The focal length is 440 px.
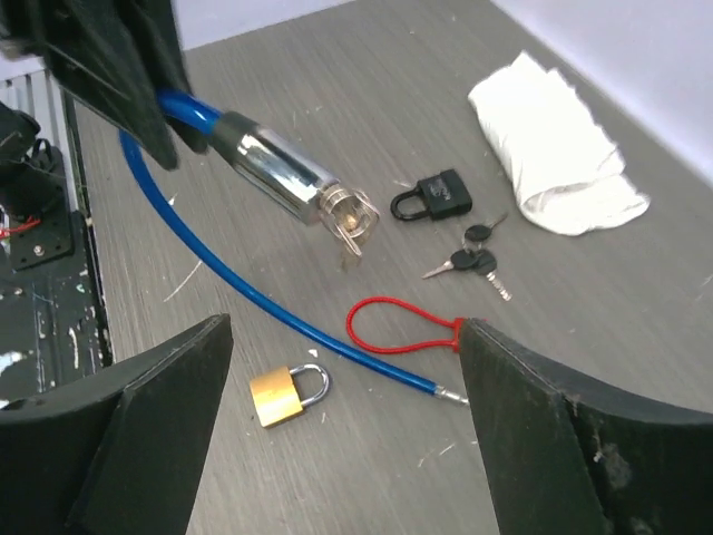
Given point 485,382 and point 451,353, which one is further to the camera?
point 451,353

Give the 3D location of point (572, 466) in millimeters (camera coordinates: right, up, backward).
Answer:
(38, -33, -74)

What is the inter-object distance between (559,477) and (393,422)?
13.22 inches

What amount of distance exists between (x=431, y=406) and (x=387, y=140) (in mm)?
351

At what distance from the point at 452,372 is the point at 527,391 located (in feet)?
1.119

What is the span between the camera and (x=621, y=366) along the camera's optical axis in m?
0.413

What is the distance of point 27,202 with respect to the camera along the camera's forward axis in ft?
1.698

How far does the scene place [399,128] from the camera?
597 mm

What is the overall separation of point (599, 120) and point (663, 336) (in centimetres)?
31.1

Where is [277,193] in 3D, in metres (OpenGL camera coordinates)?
(-0.029, 0.031, -0.174)

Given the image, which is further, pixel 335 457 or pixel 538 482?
pixel 335 457

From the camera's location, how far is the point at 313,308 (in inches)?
18.27

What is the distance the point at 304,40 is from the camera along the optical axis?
718 millimetres

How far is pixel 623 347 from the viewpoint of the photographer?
0.422 m

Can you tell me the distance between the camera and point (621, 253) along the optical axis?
47.6 cm

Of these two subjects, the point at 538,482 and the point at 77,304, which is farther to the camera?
the point at 77,304

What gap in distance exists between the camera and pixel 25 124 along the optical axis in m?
0.476
